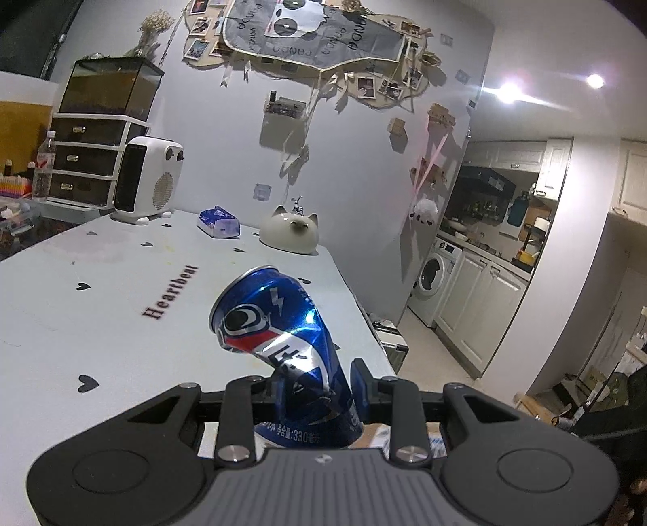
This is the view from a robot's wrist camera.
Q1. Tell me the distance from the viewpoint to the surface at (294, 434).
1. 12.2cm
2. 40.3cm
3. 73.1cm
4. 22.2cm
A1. 1

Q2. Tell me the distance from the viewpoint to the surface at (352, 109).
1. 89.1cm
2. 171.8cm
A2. 1

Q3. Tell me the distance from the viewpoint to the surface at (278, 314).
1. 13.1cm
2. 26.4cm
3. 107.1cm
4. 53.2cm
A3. 1

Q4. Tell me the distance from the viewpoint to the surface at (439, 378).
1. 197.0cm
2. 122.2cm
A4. 1

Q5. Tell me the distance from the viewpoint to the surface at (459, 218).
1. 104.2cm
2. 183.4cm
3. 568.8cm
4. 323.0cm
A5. 4

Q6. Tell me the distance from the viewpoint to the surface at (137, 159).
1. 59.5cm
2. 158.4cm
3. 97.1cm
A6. 1

